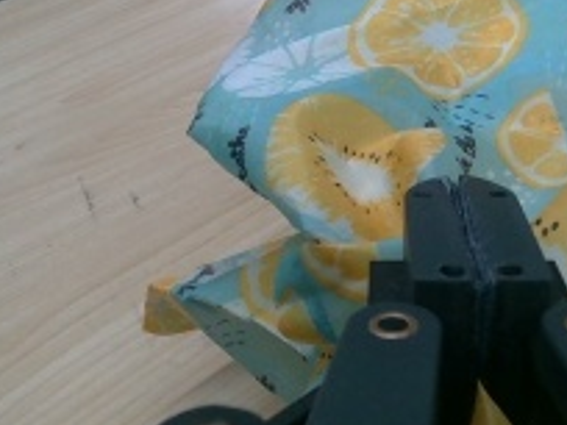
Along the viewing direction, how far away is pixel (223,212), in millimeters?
305 millimeters, roughly.
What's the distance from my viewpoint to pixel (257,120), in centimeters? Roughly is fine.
That's 15 centimeters.
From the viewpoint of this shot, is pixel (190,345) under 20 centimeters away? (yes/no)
no
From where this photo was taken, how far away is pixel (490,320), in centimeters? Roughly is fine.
That's 8 centimeters.
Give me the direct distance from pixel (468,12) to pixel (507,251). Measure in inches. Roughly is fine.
It comes to 5 inches.
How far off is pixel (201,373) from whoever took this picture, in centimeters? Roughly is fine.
It's roughly 25 centimeters from the lens.
